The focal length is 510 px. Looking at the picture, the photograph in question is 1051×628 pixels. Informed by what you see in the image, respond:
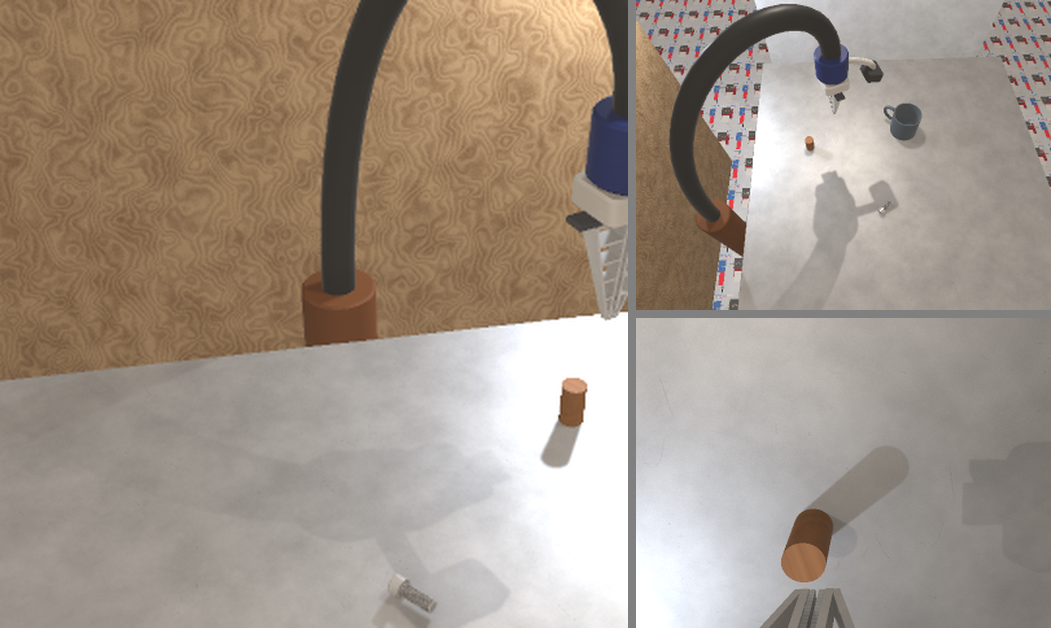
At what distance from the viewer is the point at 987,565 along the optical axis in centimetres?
33.7

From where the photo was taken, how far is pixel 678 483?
331mm

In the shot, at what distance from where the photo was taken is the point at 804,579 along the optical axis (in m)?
0.30

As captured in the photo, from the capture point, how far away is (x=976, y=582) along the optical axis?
0.34 meters

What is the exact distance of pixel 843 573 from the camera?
13.65 inches

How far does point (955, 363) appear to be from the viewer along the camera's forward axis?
291 mm

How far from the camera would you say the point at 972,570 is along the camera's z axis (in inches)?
13.36

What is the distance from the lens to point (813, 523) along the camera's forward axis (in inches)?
12.28
